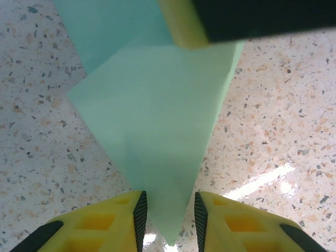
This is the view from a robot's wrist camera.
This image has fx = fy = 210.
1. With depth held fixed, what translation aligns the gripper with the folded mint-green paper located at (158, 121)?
0.3 inches left; 1.0 inches up
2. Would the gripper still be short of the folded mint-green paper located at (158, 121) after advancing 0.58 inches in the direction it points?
yes
